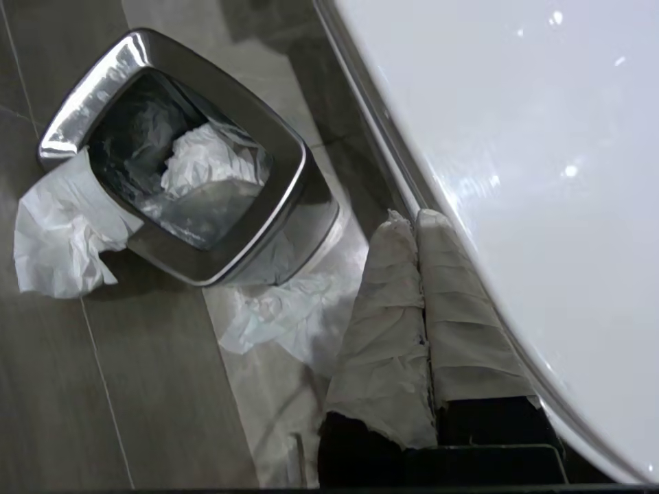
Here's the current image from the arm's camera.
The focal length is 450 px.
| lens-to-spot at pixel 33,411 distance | 13.7 in |
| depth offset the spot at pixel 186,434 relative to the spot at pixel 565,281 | 12.6 in |
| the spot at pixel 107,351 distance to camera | 17.8 in |
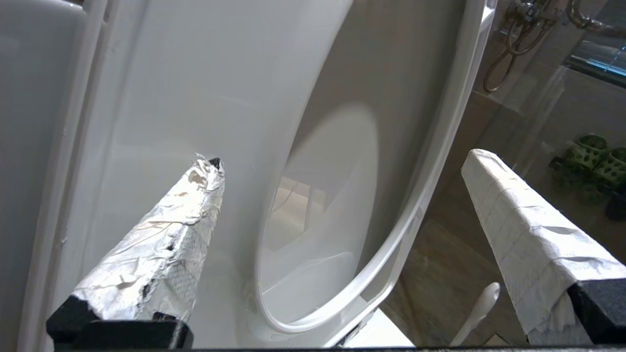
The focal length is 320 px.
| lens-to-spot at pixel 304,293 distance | 9.7 in |
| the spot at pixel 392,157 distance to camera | 12.0 in |
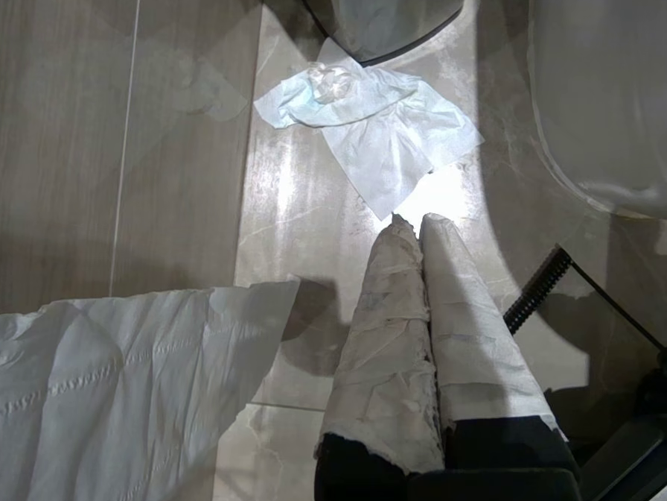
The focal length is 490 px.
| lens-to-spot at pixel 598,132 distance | 17.5 in |
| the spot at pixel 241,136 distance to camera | 22.7 in |
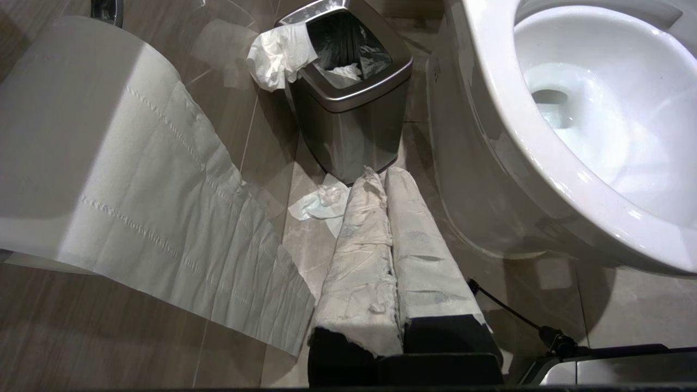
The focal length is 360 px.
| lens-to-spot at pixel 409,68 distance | 21.8 in |
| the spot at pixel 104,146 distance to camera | 5.4 in |
